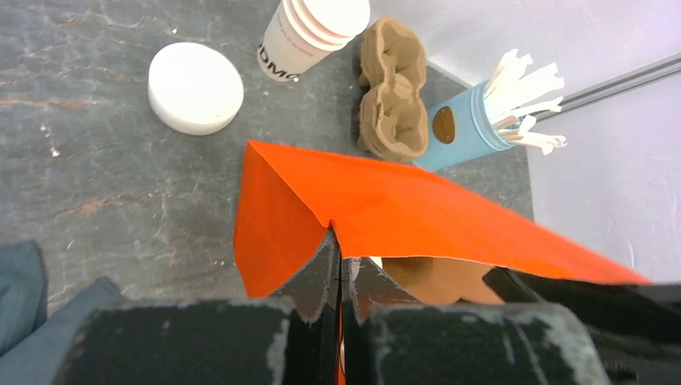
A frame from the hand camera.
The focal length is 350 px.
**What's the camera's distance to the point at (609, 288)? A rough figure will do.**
Roughly 165 mm.

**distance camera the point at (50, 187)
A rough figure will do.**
Roughly 306 mm.

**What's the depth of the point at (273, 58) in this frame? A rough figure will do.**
Roughly 425 mm.

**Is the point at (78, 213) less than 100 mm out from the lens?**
No.

